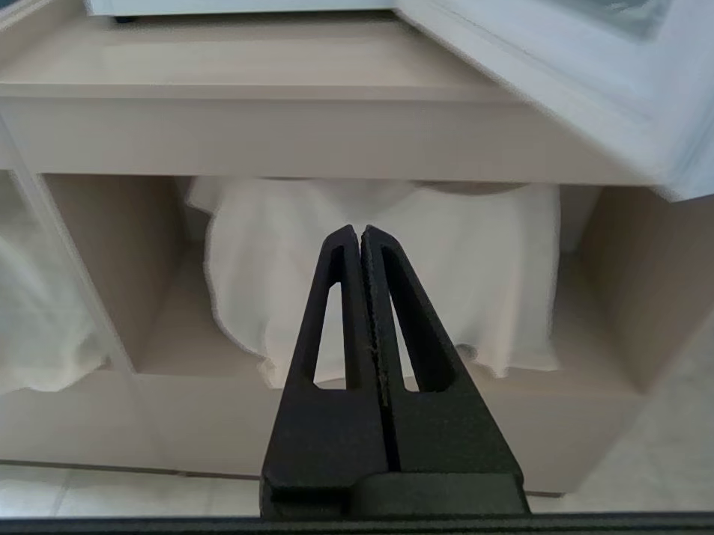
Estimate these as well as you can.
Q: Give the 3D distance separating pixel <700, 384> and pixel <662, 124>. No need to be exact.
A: 1284 mm
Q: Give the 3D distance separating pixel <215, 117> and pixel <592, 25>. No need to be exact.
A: 317 mm
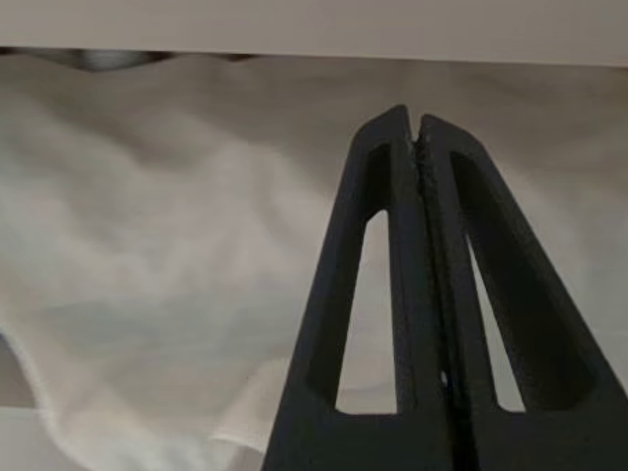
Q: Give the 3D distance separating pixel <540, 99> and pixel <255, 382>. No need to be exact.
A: 371 mm
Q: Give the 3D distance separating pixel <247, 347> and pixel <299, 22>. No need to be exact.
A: 385 mm
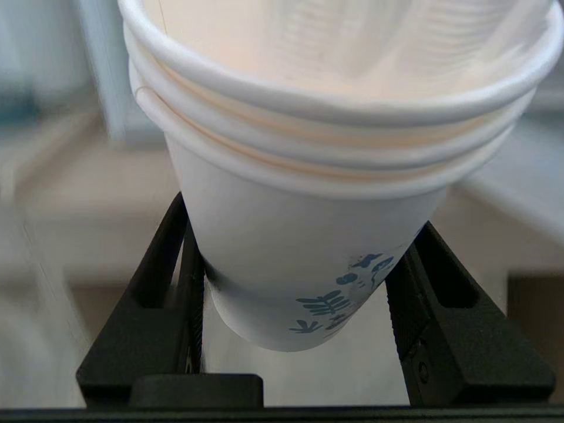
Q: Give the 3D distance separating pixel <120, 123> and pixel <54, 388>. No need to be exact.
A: 515 mm
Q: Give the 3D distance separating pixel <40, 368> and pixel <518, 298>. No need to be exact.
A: 990 mm
